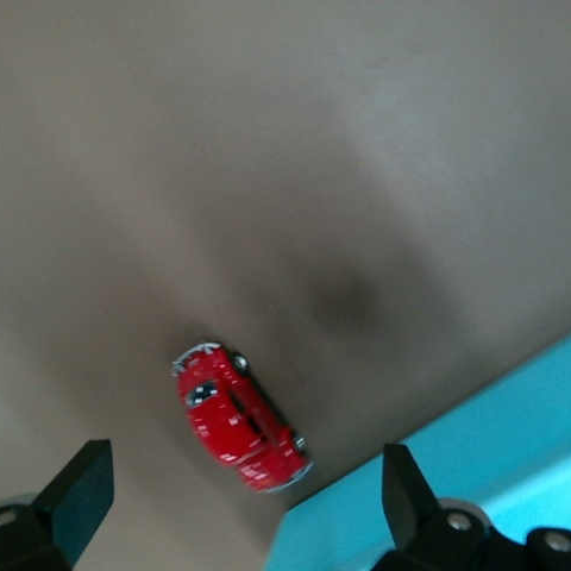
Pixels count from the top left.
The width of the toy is 2 inches.
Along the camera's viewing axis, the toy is 11 inches out.
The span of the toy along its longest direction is 4 inches.
